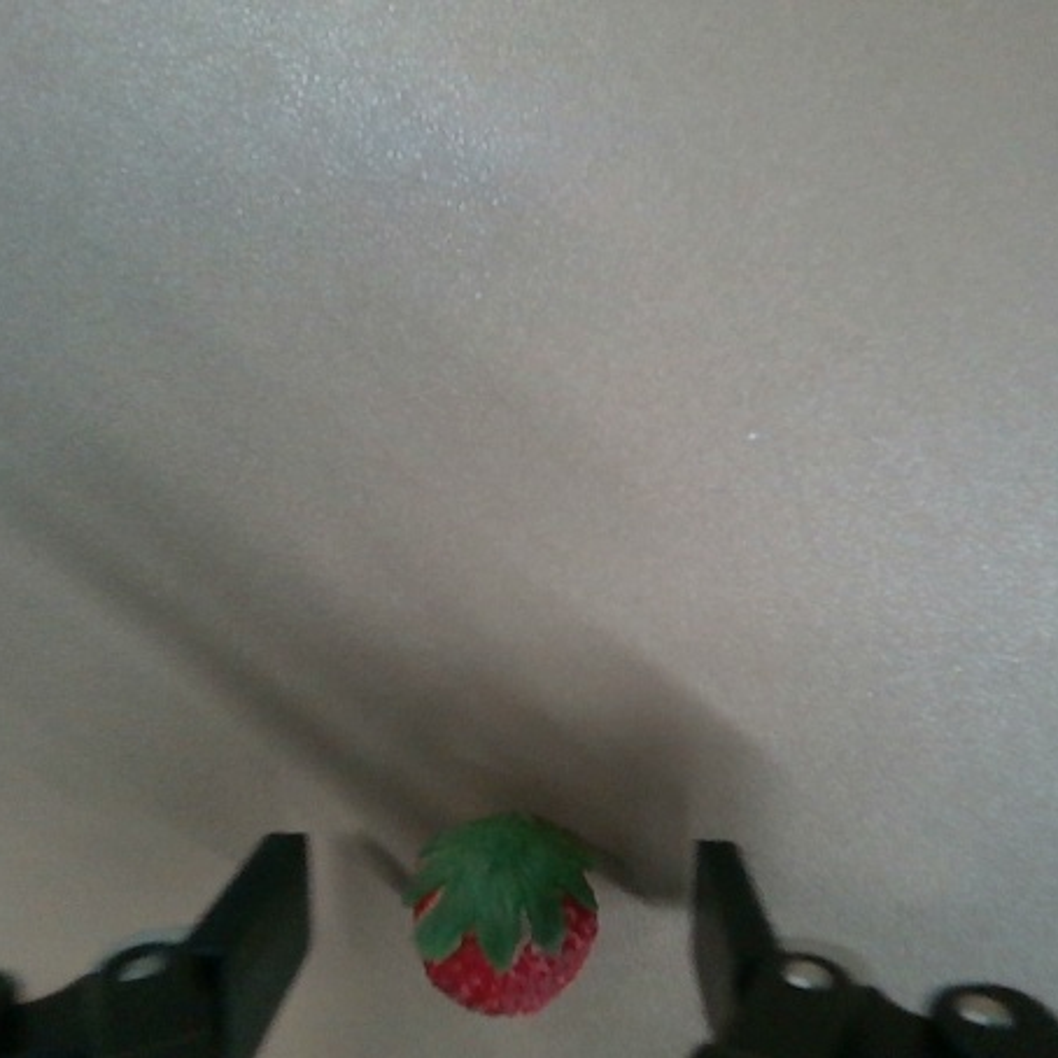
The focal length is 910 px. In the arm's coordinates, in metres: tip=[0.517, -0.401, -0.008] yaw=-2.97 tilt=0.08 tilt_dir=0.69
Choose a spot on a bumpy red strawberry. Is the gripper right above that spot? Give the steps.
Bumpy red strawberry: pixel (502, 914)
Spot straight below the gripper: (500, 910)
Gap right in the image ≈ 0.004 m
Gap up in the image ≈ 0.009 m
Image right, in the arm's axes = (cos(yaw), sin(yaw)) = (cos(-2.97), sin(-2.97)) = (-0.985, -0.171)
Image up, in the arm's axes = (-sin(yaw), cos(yaw)) = (0.171, -0.985)
Move = gap right × image right + gap up × image up = 0.004 × (-0.985, -0.171) + 0.009 × (0.171, -0.985) = (-0.002, -0.010) m
Goal = tip + move = (0.517, -0.401) + (-0.002, -0.010) = (0.515, -0.411) m
Length of the move = √((-0.002)² + (-0.010)²) = 0.010 m
Lined up (within 0.02 m)? 0.010 < 0.02, so yes
